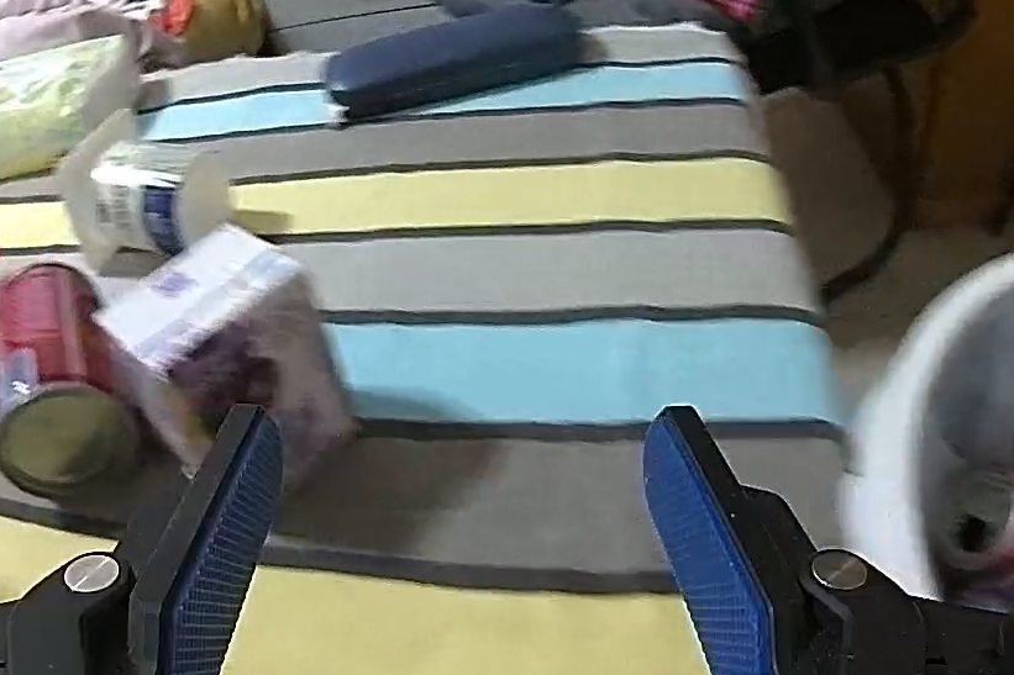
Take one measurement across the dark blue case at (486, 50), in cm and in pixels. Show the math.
Actual span ≈ 14.6 cm
Edge pixels: (327, 90), (580, 27)
Span in pixels = √((580 - 327)² + (90 - 27)²) = 261 px
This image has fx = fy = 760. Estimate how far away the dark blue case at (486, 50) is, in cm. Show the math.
Distance = focal length · actual span / span in pixels = 760 · 14.6 / 261 = 42.5 cm
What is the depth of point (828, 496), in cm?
18.7
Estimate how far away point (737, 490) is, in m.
0.090
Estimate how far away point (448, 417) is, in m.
0.238
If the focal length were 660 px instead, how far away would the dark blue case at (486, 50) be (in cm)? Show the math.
Distance = focal length · actual span / span in pixels = 660 · 14.6 / 261 = 36.9 cm
